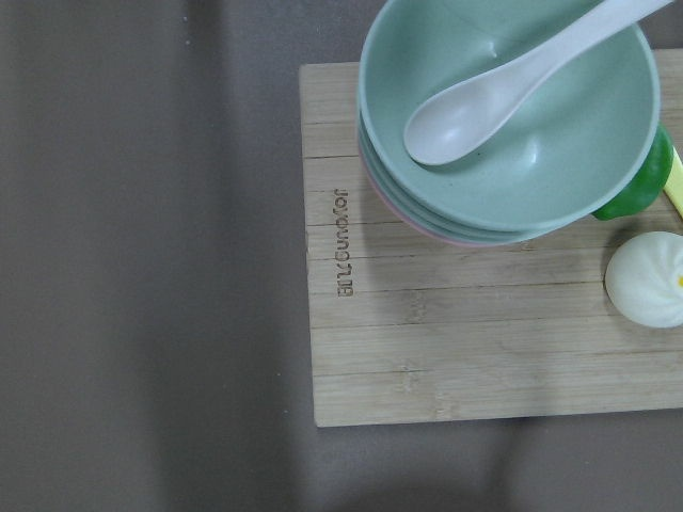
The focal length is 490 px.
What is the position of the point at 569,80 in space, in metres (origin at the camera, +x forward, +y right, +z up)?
(0.258, 0.119, 0.091)

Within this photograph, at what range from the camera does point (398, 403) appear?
320 mm

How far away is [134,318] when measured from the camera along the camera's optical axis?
332 millimetres

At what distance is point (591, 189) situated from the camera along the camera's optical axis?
227 mm

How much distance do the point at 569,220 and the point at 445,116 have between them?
0.289 feet

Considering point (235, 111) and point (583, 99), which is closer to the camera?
point (583, 99)

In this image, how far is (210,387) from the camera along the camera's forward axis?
13.02 inches

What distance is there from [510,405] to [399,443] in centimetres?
7.7

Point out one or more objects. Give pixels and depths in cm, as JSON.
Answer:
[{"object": "wooden board", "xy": [448, 341], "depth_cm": 32.2}]

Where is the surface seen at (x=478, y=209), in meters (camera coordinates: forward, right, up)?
(0.250, 0.069, 0.023)

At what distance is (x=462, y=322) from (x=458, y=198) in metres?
0.099

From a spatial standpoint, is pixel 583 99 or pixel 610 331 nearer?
pixel 583 99

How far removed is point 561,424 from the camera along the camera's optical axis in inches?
12.94

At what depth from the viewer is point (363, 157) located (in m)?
0.254

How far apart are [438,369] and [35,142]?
313 mm

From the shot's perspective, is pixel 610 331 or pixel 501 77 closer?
pixel 501 77

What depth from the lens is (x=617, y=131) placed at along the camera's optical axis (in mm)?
237

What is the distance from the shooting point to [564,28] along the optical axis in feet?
0.815
